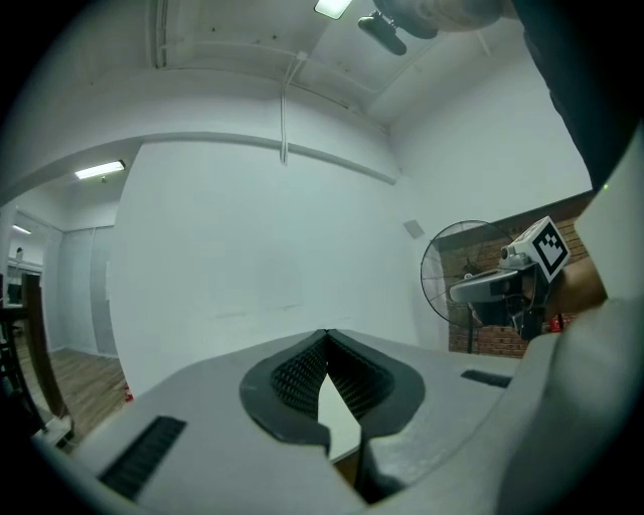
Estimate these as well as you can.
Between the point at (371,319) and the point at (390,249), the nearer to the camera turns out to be the point at (371,319).
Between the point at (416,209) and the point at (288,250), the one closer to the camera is the point at (288,250).
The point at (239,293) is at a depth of 0.7 metres.
